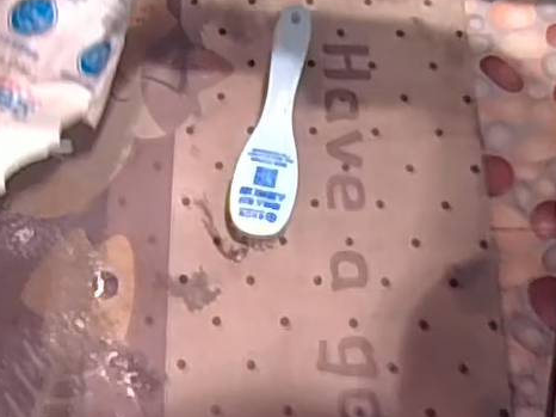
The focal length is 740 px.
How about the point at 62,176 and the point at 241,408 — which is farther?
the point at 62,176

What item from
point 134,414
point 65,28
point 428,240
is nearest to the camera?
point 65,28

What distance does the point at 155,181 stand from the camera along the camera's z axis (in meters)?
0.574

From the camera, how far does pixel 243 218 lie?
53.9 cm

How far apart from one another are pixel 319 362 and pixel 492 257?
0.154m

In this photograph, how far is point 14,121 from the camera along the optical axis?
481mm

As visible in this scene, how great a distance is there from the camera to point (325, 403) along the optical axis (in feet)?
1.710

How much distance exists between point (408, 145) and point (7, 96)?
308 mm

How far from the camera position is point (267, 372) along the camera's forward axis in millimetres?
525

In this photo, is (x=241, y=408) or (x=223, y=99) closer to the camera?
(x=241, y=408)

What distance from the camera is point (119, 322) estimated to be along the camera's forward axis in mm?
531

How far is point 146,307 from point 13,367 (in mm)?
103

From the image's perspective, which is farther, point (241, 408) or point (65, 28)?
point (241, 408)

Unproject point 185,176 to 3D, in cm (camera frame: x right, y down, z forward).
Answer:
(-7.3, -2.5, 57.7)

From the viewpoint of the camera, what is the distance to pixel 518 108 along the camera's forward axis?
618 millimetres

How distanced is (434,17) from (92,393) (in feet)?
1.374

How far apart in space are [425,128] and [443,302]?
14.3cm

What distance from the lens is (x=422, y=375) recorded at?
1.745 feet

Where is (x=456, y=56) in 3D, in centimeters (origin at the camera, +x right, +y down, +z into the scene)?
(14.8, -12.7, 63.8)

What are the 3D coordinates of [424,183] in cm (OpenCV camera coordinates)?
(11.2, -1.9, 58.5)

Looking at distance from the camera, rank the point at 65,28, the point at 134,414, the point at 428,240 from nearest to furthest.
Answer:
the point at 65,28 < the point at 134,414 < the point at 428,240

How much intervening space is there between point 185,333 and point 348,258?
132 millimetres

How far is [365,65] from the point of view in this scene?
2.057ft
